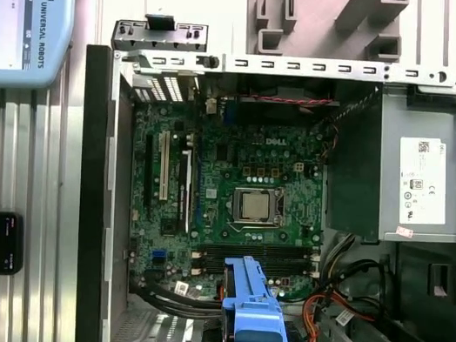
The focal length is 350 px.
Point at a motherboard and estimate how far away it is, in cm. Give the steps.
Pixel: (227, 185)
Edges: (131, 198), (321, 201)
Apparent size = √((321 − 131)² + (201 − 198)²) = 190 px
Actual size ≈ 24.2 cm
Depth = focal length × actual size / apparent size = 350 × 24.2 / 190 = 44.6 cm
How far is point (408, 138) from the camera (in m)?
0.31
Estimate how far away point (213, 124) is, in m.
0.44
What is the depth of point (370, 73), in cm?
29.2
